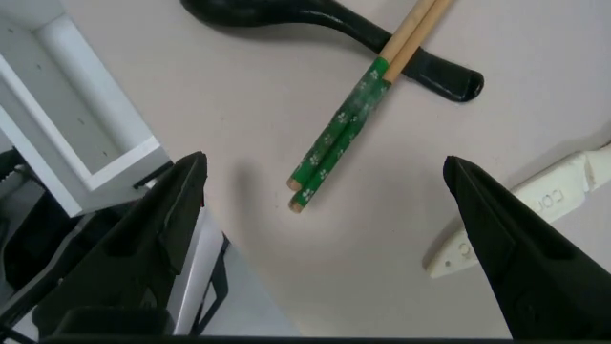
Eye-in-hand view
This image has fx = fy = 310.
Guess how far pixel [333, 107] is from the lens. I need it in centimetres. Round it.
19 cm
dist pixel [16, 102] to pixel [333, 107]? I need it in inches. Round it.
18 in
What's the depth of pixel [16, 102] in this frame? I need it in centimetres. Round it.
41 cm
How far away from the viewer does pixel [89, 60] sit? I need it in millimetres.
538 mm
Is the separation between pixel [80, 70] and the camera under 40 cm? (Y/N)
N
